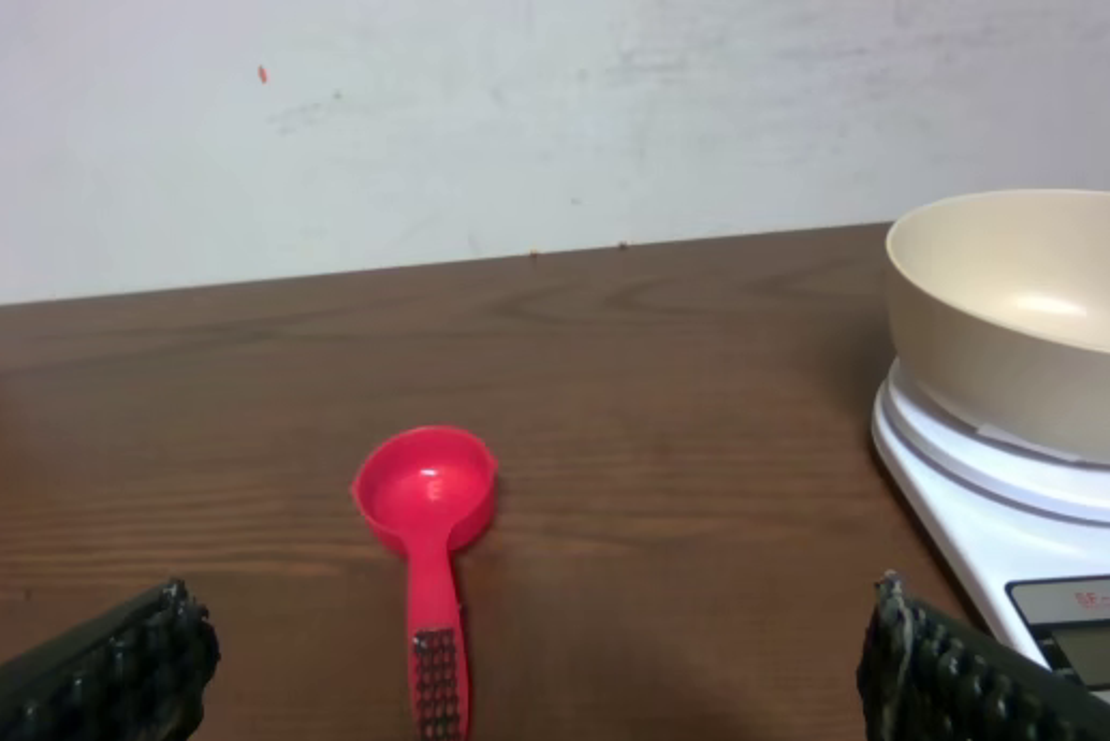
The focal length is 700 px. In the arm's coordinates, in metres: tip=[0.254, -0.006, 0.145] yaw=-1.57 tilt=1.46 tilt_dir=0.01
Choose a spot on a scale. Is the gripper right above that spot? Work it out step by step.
Scale: at (1078, 544)
Where the gripper would land: below the picture
Gap right in the picture ≈ 0.193 m
Gap up in the picture ≈ 0.126 m
Picture right, in the arm's axes = (cos(yaw), sin(yaw)) = (cos(-1.57), sin(-1.57)) = (0.001, -1.000)
Picture up, in the arm's axes = (-sin(yaw), cos(yaw)) = (1.000, 0.001)
Move = gap right × picture right + gap up × picture up = 0.193 × (0.001, -1.000) + 0.126 × (1.000, 0.001) = (0.126, -0.193) m
Target = tip + move = (0.254, -0.006) + (0.126, -0.193) = (0.380, -0.199) m
Length of the move = √(0.126² + (-0.193)²) = 0.230 m
Lined up (within 0.02 m)? 0.230 ≥ 0.02, so no
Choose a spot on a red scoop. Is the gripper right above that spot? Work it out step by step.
Red scoop: at (424, 480)
Where the gripper would land: below the picture
Gap right in the picture ≈ -0.071 m
Gap up in the picture ≈ 0.202 m
Picture right, in the arm's axes = (cos(yaw), sin(yaw)) = (cos(-1.57), sin(-1.57)) = (0.001, -1.000)
Picture up, in the arm's axes = (-sin(yaw), cos(yaw)) = (1.000, 0.001)
Move = gap right × picture right + gap up × picture up = -0.071 × (0.001, -1.000) + 0.202 × (1.000, 0.001) = (0.202, 0.071) m
Target = tip + move = (0.254, -0.006) + (0.202, 0.071) = (0.456, 0.065) m
Length of the move = √(0.202² + 0.071²) = 0.214 m
Lined up (within 0.02 m)? 0.214 ≥ 0.02, so no
